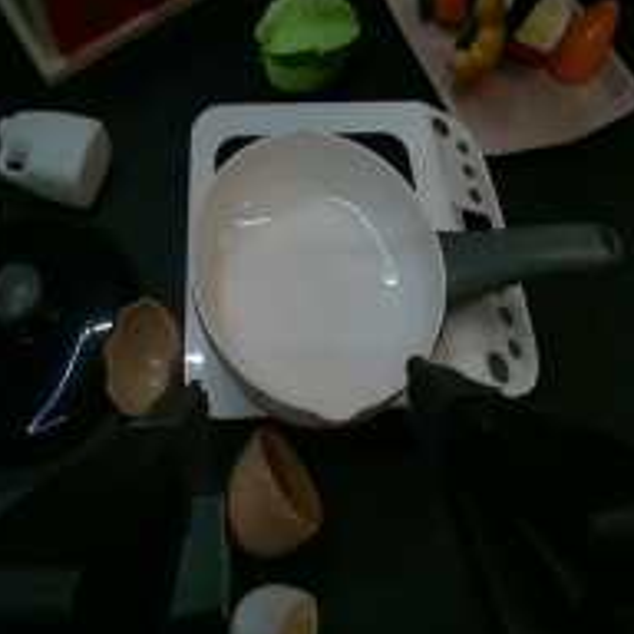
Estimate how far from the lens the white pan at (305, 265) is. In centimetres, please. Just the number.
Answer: 27.8
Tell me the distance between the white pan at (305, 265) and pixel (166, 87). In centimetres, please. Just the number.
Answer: 18.7
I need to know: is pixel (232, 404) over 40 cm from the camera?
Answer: No
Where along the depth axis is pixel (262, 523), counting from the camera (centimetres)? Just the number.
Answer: 23.1
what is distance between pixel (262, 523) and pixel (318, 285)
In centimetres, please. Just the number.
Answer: 9.6
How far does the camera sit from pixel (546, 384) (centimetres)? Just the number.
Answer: 31.7
